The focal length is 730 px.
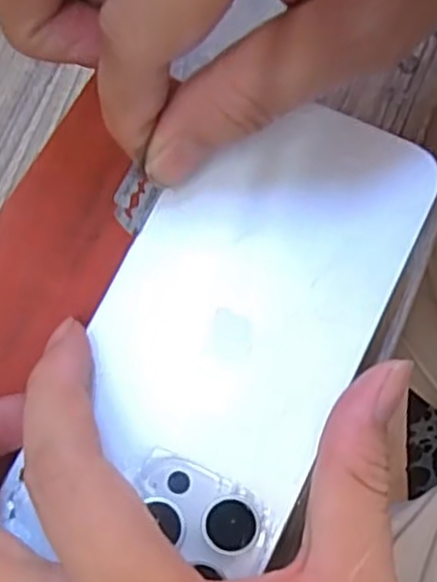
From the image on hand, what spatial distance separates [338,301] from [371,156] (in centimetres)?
4.9

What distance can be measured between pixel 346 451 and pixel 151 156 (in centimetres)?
9.9

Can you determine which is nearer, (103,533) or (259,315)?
(103,533)

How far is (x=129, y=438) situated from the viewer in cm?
20.4

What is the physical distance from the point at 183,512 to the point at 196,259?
0.247 ft

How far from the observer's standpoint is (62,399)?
0.605 ft

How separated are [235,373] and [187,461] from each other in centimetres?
2.9

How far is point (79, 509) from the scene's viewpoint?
6.50 inches

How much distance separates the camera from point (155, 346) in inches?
8.41

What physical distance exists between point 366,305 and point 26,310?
0.340 feet

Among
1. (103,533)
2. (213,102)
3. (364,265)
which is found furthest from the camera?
(364,265)

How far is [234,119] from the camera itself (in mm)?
203

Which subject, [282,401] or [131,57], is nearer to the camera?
[131,57]

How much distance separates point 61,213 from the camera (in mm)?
235

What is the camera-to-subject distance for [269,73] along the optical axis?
0.637 feet

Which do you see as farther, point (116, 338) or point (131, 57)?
point (116, 338)

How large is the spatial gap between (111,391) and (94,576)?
0.059 m

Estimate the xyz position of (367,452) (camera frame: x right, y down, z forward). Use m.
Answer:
(0.040, 0.044, 0.195)

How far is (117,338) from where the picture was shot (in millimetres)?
213

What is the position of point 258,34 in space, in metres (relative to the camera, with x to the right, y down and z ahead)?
(0.010, -0.066, 0.197)

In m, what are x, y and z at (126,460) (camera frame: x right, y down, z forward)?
(-0.026, 0.048, 0.202)

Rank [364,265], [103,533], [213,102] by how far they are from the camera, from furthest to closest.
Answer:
1. [364,265]
2. [213,102]
3. [103,533]

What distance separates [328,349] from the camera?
0.699 ft
